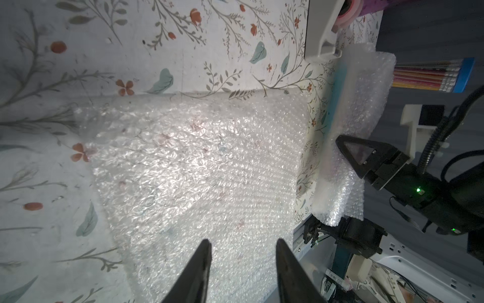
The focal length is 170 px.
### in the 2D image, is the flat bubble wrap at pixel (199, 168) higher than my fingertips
yes

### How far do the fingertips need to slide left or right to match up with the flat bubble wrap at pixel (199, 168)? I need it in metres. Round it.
left 0.05

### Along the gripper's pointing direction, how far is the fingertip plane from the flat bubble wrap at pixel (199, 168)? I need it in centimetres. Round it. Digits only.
10

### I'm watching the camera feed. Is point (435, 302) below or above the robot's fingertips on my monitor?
below

